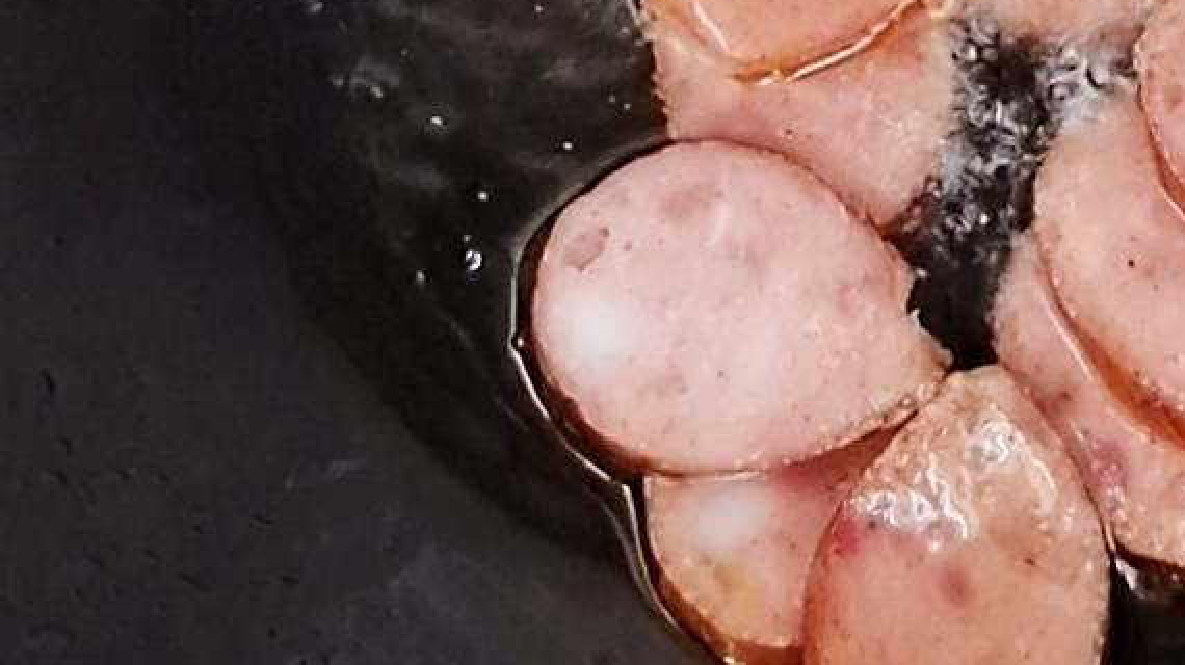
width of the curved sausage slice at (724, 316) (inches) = 1.3
